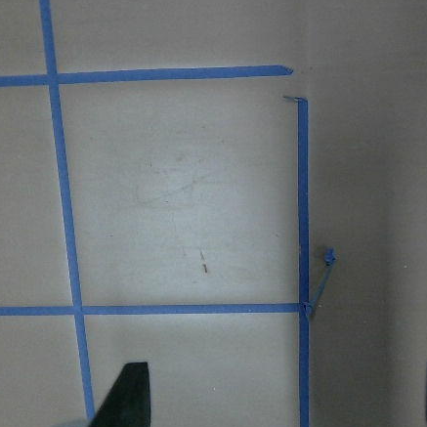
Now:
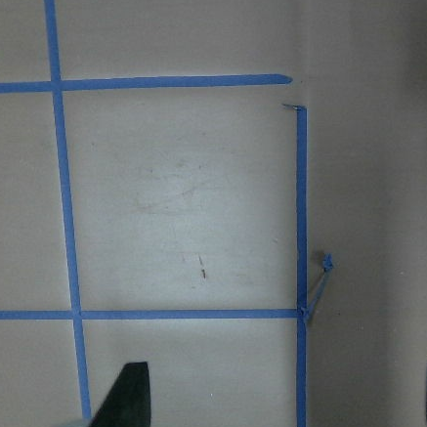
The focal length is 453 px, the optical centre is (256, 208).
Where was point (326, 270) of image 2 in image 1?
[329, 264]
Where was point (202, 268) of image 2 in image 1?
[204, 262]
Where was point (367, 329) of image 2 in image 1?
[370, 323]
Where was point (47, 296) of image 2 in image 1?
[47, 292]
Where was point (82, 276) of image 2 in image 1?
[82, 271]
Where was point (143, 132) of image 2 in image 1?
[141, 125]
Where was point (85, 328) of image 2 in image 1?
[87, 324]
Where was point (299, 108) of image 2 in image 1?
[300, 100]
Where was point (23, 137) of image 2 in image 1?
[20, 131]
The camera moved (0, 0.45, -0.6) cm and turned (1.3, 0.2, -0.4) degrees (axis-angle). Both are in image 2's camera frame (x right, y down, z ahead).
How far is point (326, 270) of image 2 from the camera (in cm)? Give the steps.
In image 1: (329, 264)
Lens distortion: small
Corrected for the turn = (329, 264) rotated by (-1.3, -0.2, 0.4) degrees = (327, 275)
Parallax in y = 275 - 270 = 5 px, too small to triangulate
Depth by eye ~ 46.6 cm
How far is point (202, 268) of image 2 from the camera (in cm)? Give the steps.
In image 1: (204, 262)
Lens distortion: small
Corrected for the turn = (204, 262) rotated by (-1.3, -0.2, 0.4) degrees = (202, 272)
Parallax in y = 272 - 268 = 4 px, too small to triangulate
Depth by eye ~ 47.2 cm
